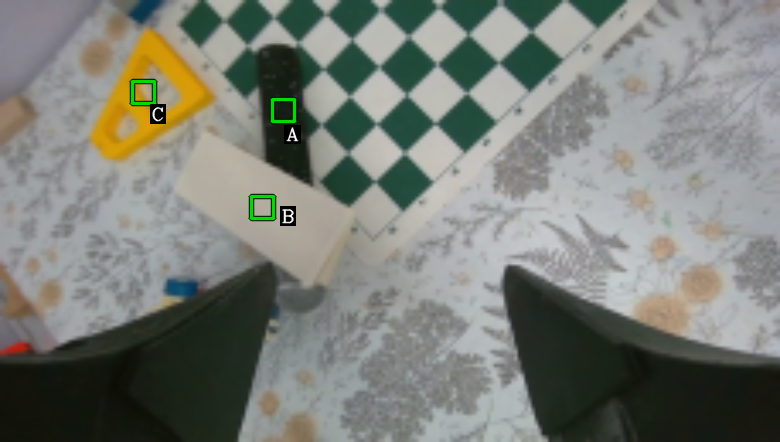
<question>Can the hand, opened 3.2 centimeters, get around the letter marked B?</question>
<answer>no</answer>
